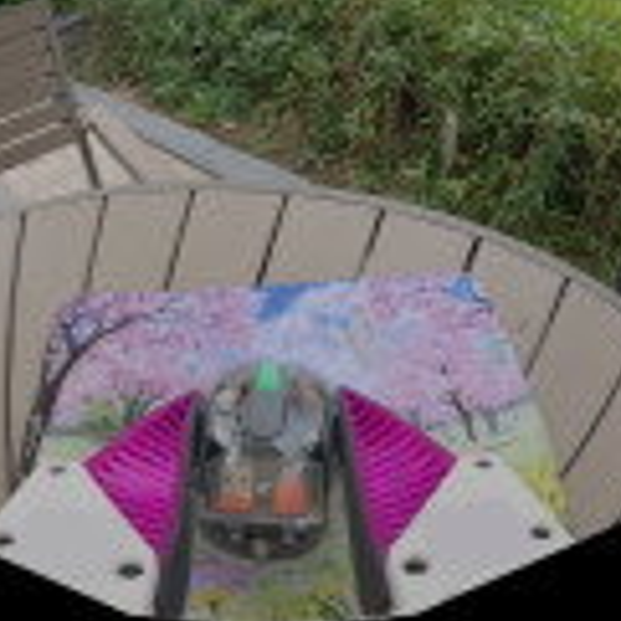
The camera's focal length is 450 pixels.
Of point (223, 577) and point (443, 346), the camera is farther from point (443, 346).
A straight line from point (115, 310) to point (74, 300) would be 1.3 inches long.
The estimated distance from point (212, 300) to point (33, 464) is 5.5 inches.
